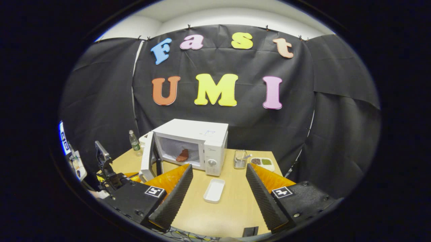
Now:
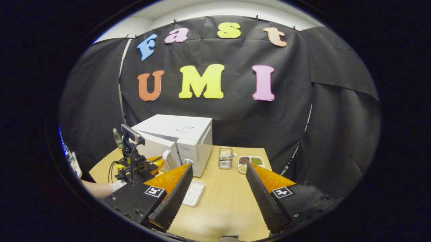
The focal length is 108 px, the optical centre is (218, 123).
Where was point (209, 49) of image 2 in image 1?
[224, 59]
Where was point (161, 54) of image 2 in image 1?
[176, 59]
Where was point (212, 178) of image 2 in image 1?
[229, 177]
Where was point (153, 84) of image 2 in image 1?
[168, 90]
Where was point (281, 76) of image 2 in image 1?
[288, 86]
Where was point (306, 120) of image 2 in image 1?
[309, 126]
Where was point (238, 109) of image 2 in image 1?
[250, 116]
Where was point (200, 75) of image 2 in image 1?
[216, 84]
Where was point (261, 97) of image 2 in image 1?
[270, 106]
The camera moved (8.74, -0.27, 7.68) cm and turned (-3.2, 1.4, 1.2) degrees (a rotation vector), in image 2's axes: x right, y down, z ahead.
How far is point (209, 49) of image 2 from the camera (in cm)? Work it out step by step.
In image 1: (224, 59)
Lens distortion: too large to triangulate
Depth by eye ≈ 64.3 cm
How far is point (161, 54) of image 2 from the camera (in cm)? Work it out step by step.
In image 1: (176, 59)
Lens distortion: too large to triangulate
Depth by eye ≈ 65.4 cm
